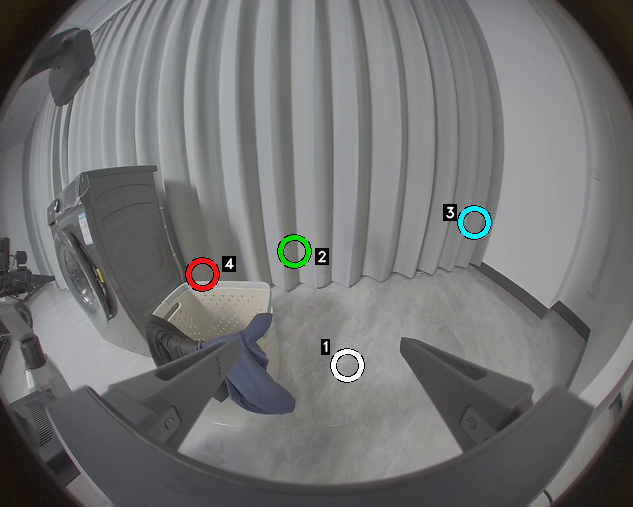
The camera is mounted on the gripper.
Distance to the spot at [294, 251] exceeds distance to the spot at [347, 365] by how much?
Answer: Close to 402 millimeters.
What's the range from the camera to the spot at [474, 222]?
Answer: That's 1014 millimeters.
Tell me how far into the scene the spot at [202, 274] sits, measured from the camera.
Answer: About 1000 millimeters from the camera.
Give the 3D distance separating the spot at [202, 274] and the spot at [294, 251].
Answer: That's roughly 638 millimeters.
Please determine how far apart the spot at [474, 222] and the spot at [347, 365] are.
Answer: My estimate is 1331 millimeters.
